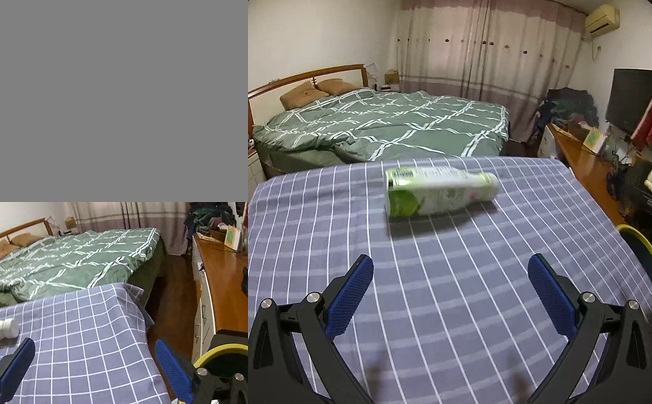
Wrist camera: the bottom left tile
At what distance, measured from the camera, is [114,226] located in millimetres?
2712

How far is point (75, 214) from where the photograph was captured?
279.1 centimetres

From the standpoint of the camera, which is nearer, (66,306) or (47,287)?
(66,306)

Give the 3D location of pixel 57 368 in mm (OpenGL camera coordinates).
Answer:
(-95, -100, -198)

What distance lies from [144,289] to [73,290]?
1.980 feet

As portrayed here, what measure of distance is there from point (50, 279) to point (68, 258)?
0.399 m

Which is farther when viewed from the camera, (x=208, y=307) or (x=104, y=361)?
(x=208, y=307)

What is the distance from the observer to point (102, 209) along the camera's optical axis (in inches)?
101.35

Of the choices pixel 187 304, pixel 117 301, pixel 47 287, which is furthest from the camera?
pixel 187 304

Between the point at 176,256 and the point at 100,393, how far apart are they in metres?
2.795

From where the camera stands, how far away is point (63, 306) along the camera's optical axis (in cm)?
29.6

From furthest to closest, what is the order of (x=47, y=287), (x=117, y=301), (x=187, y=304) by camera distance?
(x=187, y=304) > (x=47, y=287) > (x=117, y=301)

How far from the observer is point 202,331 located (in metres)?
0.711

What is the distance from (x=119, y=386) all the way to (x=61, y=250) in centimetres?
161.4

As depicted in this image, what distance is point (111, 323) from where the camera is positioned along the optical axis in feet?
0.840

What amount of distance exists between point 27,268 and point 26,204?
1861 mm

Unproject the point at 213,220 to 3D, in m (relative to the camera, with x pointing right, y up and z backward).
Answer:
(1.133, 0.946, -1.410)

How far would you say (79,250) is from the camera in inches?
53.29

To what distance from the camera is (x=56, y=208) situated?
2.616 meters

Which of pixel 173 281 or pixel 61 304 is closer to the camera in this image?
pixel 61 304

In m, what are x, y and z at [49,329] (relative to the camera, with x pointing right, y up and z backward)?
(-0.138, -0.052, -0.260)

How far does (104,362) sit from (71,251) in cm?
140.6

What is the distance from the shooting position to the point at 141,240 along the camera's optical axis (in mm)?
1369
